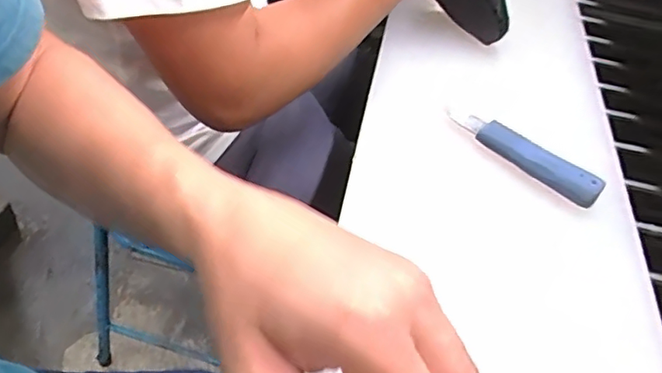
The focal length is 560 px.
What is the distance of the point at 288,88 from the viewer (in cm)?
48.6

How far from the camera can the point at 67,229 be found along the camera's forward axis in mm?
1334

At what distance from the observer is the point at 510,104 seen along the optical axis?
776mm

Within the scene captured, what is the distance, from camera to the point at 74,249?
1.33 metres

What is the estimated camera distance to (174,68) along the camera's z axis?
47.0 centimetres

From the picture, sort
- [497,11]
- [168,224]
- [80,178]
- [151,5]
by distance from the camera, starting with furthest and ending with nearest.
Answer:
[497,11]
[151,5]
[80,178]
[168,224]

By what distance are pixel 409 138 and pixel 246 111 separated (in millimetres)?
466

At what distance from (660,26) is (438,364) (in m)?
0.84

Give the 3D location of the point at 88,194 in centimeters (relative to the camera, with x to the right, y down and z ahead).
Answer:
(-14.3, 0.5, 32.8)

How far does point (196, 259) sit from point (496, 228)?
0.41 m

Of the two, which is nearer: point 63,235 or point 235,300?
point 235,300

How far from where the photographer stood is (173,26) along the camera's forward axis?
435mm

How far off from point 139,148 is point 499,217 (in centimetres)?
38.0

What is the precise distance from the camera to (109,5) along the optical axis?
15.76 inches

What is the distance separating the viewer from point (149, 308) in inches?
47.12

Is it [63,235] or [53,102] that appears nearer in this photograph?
[53,102]

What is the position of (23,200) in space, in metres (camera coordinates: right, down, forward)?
(-0.739, 0.033, 1.330)

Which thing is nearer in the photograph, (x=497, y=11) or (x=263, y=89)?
(x=263, y=89)

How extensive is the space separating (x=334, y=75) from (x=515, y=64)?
0.38 m

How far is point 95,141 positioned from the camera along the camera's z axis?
1.076 feet

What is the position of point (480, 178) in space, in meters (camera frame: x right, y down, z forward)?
(0.147, -0.008, 0.560)

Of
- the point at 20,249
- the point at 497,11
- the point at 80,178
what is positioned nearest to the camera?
the point at 80,178

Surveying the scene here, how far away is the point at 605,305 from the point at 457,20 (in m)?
0.38
